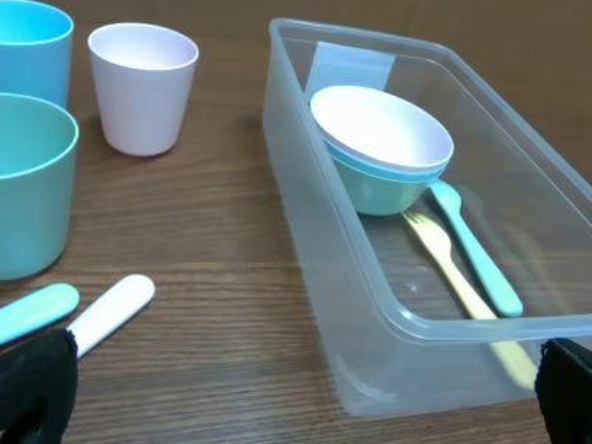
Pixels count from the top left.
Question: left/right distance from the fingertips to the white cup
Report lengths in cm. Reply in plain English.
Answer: For the white cup: 13.3 cm left.

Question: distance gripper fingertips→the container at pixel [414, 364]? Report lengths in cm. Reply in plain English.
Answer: It's 12.6 cm.

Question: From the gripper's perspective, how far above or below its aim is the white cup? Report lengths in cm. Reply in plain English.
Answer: Approximately 0.3 cm up.

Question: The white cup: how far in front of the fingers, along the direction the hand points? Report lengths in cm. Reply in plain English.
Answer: 30.8 cm from the fingertips.

